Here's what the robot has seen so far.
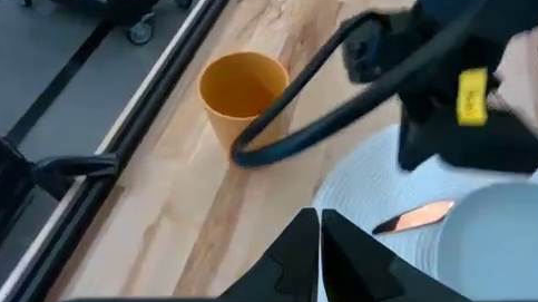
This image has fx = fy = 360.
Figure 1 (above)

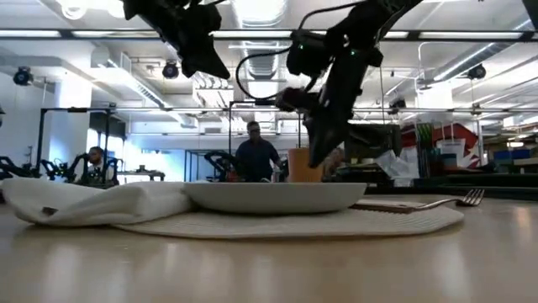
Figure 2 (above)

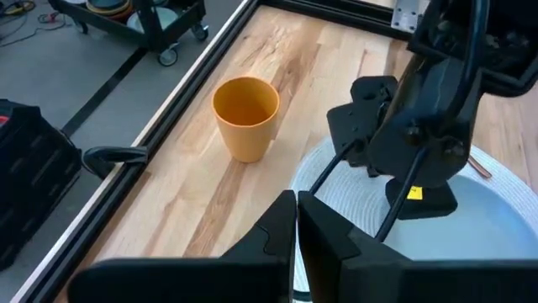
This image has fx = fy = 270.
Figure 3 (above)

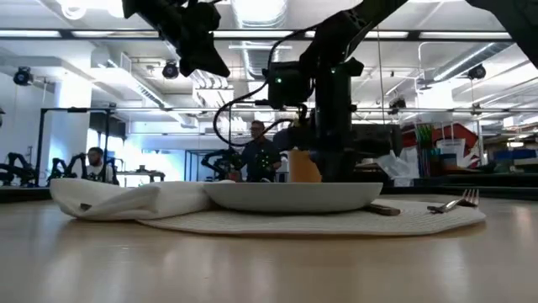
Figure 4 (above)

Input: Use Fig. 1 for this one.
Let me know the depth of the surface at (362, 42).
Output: Around 22.5cm.
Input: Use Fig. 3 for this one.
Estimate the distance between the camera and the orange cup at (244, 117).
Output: I'd say 37.1cm.
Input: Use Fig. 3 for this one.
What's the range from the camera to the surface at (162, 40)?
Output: It's roughly 140.9cm from the lens.
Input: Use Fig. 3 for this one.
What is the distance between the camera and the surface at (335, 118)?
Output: Estimated at 28.7cm.
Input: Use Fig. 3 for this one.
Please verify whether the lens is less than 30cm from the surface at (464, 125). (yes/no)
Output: Yes
